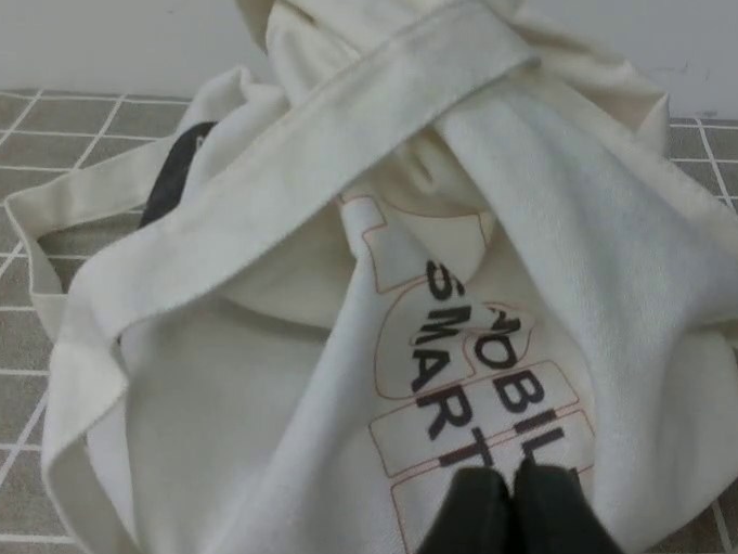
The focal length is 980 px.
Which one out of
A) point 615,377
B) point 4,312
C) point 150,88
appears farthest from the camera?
point 150,88

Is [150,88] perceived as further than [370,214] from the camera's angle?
Yes

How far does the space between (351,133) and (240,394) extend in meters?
0.080

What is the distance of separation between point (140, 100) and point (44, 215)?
14.9 cm

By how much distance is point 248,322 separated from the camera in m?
0.282

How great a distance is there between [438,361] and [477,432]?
0.022m

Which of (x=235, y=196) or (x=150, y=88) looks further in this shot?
(x=150, y=88)

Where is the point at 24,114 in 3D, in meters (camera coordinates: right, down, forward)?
(-0.191, -0.091, 0.569)

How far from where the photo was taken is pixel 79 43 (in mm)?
582

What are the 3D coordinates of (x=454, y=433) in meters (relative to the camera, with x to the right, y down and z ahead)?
(0.023, 0.043, 0.267)

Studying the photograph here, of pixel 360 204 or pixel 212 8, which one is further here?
pixel 212 8

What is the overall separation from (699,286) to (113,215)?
30.2cm

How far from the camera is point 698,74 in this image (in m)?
0.562

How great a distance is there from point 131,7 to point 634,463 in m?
0.427

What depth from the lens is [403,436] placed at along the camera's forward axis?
26.4 centimetres

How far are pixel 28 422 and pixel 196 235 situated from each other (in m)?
0.159

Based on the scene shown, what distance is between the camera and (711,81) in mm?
564

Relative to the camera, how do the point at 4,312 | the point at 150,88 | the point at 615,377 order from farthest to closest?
the point at 150,88
the point at 4,312
the point at 615,377

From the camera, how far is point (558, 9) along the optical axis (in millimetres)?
542

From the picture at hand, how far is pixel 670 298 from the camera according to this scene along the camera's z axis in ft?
0.804

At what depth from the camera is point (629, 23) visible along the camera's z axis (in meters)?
0.544

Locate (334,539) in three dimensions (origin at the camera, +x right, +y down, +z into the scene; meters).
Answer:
(-0.009, 0.066, 0.251)

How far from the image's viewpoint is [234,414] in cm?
27.1
